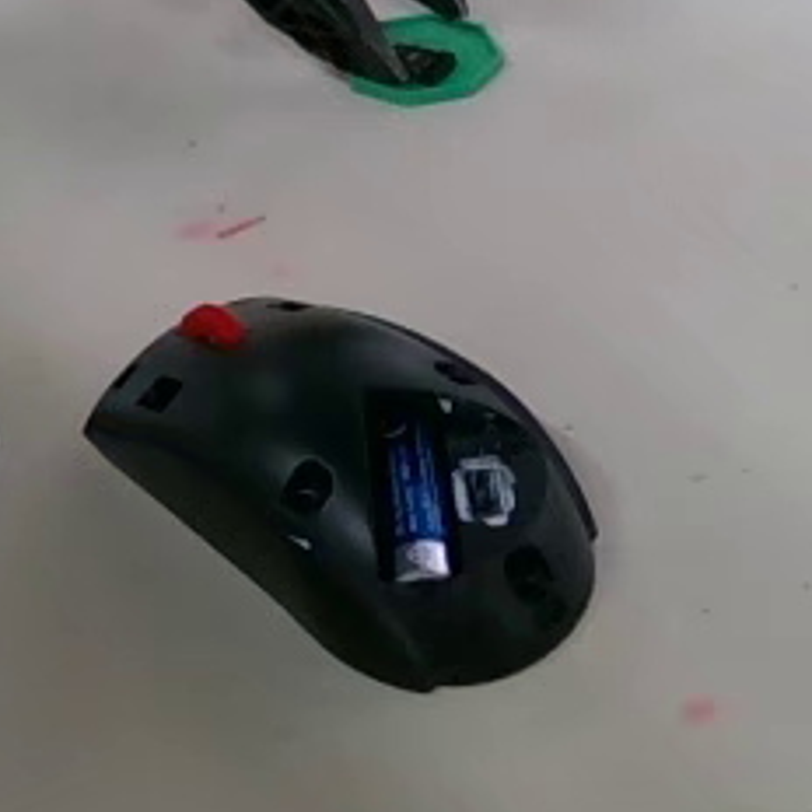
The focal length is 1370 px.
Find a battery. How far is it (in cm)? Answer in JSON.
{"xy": [418, 558], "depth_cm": 23.9}
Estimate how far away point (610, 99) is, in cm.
38.5
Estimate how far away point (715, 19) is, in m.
0.417
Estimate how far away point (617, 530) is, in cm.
26.8
